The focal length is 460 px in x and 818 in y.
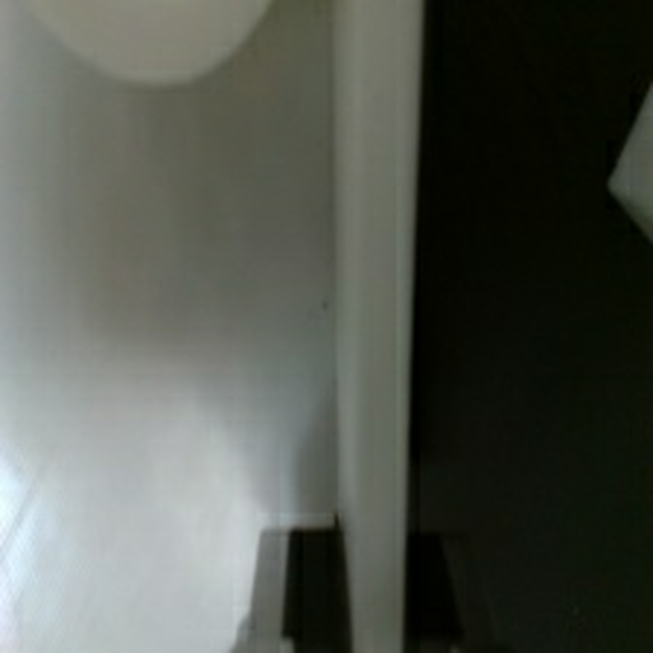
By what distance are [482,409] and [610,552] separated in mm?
39

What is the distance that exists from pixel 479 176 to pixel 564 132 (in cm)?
1.5

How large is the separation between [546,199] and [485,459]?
1.25 inches

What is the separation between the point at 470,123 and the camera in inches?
3.19

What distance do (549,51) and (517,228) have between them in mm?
18

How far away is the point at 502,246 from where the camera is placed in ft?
0.28

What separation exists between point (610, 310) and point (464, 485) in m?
0.03

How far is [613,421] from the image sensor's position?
0.10 meters

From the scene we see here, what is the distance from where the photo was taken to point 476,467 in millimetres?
97

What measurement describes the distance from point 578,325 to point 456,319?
0.02 m

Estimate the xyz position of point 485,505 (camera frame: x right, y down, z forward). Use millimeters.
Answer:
(33, 22, 99)

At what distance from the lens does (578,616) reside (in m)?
0.11

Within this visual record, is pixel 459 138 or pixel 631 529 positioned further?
pixel 631 529

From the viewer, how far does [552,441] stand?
96 mm

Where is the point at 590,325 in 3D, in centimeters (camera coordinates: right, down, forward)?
(5.0, 0.0, 8.9)

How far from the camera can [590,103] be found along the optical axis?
0.08 metres

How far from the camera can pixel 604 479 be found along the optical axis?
99mm

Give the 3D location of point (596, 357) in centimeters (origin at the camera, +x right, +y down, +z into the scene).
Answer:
(5.2, 0.4, 9.1)

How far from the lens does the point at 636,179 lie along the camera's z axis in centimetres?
8.4
